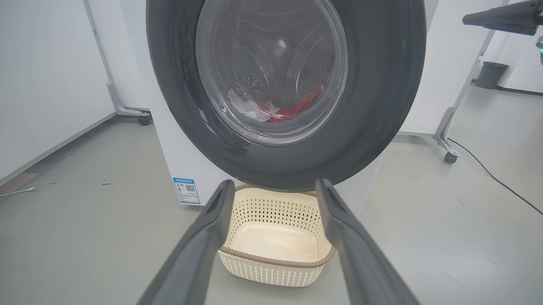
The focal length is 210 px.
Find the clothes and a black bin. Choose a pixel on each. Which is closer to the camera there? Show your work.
Clothes: pixel (291, 110), depth: about 51.1 cm
Black bin: pixel (490, 74), depth: about 238.7 cm
Depths: 51.1 < 238.7
Closer: clothes
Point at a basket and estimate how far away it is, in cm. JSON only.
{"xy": [275, 262], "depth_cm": 40.1}
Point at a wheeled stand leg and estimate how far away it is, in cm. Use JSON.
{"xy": [450, 156], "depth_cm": 101.8}
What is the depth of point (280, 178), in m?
0.462
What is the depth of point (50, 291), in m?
0.461
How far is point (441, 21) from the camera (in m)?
0.810
